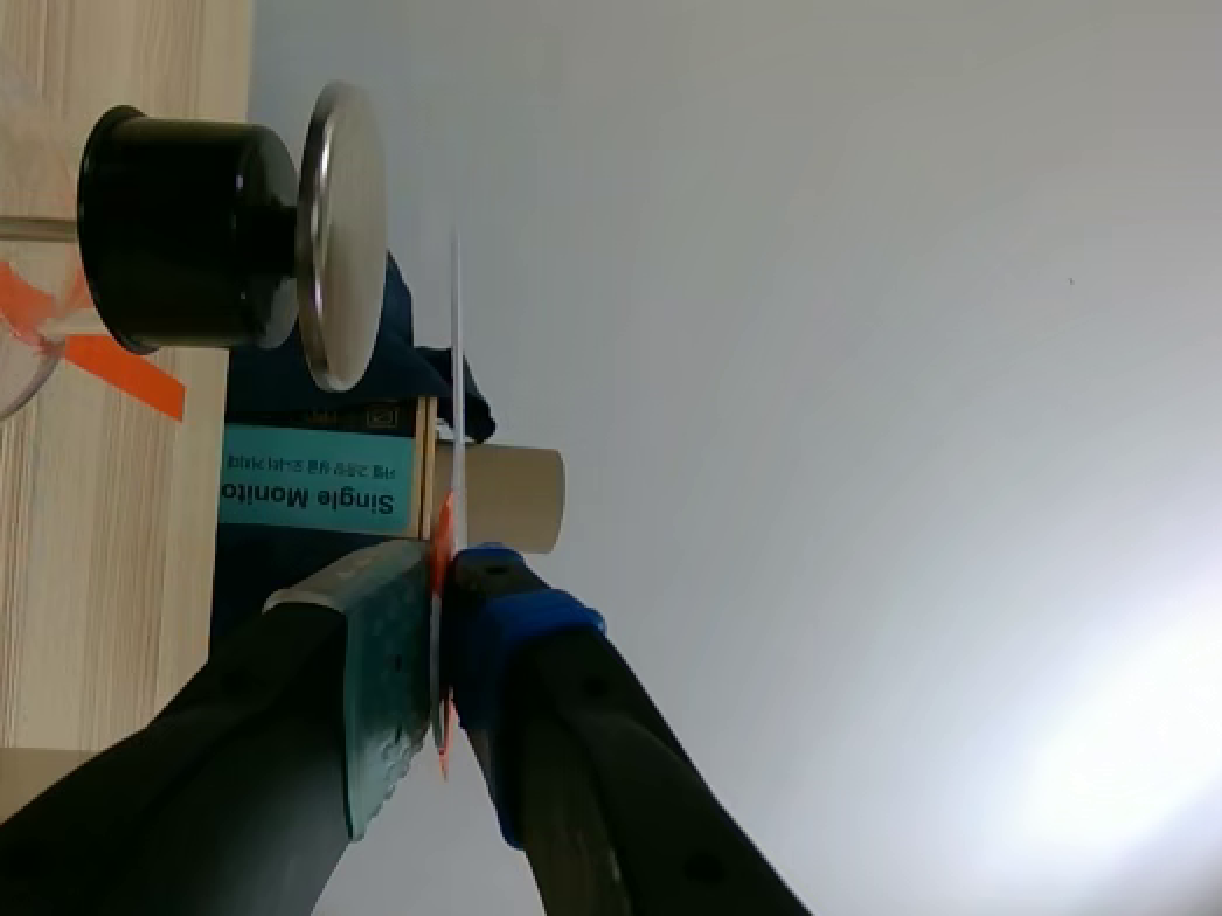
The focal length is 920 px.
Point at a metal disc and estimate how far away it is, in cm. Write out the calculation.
Position in the image: (339, 204)
Edge pixels: (342, 85), (342, 389)
Size in the image = 389 - 85 = 304 px
True size ≈ 4.6 cm
Depth = focal length × true size / size in the image = 920 × 4.6 / 304 = 13.9 cm
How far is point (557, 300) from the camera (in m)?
1.064
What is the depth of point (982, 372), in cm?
108.9
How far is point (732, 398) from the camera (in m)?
1.124
